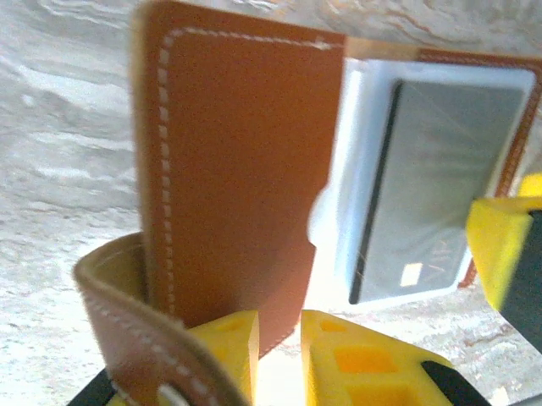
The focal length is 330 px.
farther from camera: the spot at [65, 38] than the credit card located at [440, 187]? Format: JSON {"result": false}
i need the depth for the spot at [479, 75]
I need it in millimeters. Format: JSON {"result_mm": 110}
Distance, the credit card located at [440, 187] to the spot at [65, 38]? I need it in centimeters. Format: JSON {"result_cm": 12.6}
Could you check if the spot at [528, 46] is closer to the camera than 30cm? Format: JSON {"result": true}
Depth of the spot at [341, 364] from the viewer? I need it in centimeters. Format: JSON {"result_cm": 6.9}
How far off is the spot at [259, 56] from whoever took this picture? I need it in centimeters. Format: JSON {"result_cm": 7.8}
